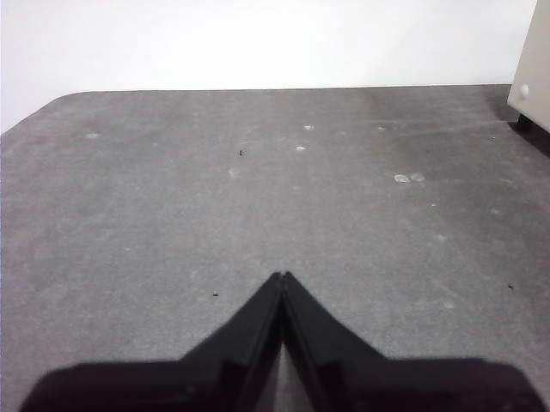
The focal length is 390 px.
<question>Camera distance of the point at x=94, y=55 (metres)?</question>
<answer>0.670 m.</answer>
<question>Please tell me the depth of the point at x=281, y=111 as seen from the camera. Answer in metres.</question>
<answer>0.615 m.</answer>
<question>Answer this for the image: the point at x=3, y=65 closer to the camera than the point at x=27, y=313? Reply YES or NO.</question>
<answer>NO.</answer>
